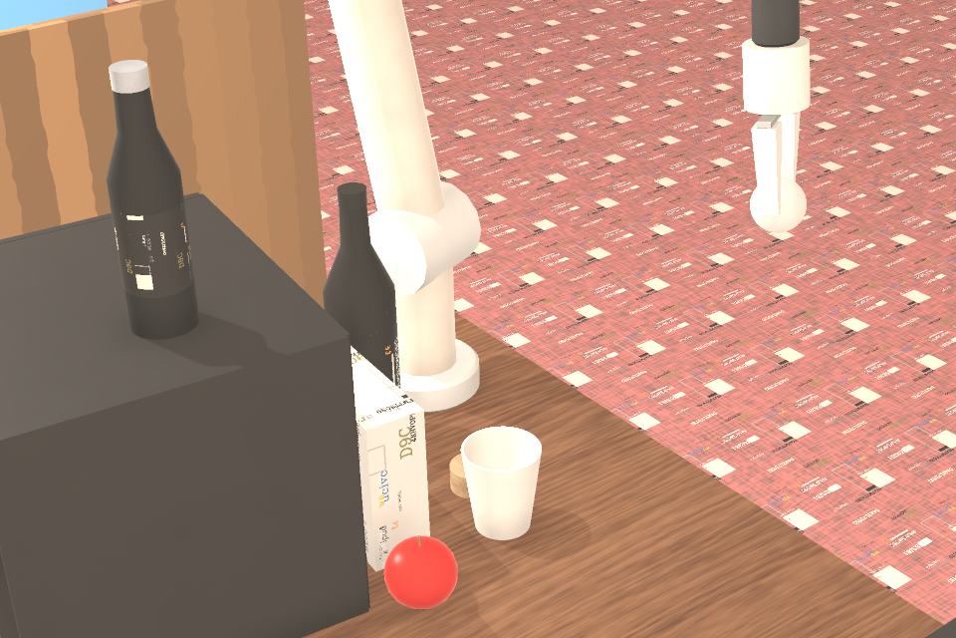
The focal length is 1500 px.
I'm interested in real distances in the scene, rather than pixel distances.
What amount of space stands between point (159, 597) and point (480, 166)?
2.72m

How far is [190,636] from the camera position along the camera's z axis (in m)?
1.31

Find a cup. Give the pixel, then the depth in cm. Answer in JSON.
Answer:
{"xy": [506, 489], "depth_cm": 145.7}

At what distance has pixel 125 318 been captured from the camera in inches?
51.26

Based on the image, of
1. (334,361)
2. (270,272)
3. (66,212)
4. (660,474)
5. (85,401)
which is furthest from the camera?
(66,212)

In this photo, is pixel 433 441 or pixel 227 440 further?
pixel 433 441

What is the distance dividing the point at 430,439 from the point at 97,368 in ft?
1.68

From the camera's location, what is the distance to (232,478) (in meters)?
1.26

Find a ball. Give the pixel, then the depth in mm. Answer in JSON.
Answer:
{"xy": [788, 208], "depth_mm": 1364}

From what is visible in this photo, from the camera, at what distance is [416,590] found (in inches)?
54.09

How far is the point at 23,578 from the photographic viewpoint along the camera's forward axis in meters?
1.20

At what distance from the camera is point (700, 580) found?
1.44 m

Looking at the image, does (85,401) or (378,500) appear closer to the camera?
(85,401)

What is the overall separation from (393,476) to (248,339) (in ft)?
0.76

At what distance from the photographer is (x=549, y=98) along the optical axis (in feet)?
14.23

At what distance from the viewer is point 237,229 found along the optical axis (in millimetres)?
1453

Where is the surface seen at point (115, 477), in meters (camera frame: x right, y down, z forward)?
(-0.291, 0.127, 1.203)

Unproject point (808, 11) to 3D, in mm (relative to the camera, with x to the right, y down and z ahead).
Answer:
(1095, -1019, 4979)

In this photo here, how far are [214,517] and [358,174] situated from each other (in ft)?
8.76
